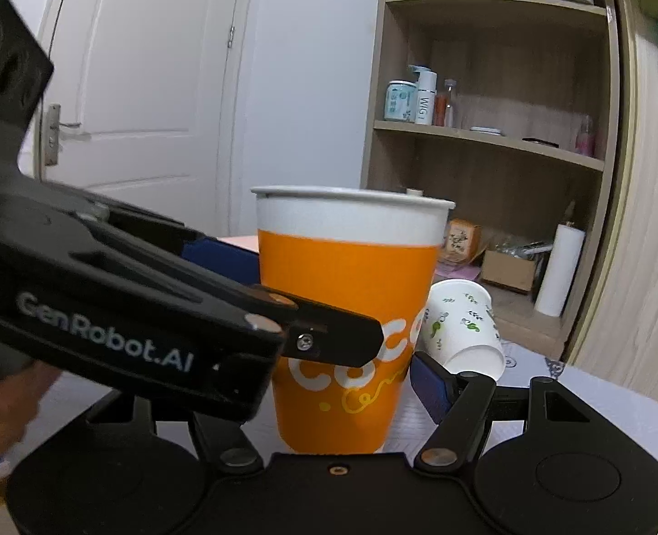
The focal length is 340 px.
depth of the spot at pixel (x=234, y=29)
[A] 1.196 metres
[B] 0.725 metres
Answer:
A
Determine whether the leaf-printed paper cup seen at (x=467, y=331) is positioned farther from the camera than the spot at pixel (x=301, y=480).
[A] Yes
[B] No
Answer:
A
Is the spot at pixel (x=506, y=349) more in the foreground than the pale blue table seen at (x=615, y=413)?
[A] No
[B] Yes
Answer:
A
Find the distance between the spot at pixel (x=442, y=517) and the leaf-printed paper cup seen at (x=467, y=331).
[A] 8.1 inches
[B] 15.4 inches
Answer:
A
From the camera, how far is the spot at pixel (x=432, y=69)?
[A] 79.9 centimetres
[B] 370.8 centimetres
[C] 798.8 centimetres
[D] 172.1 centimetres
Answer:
A
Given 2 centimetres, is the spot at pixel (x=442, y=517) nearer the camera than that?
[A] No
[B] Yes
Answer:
A
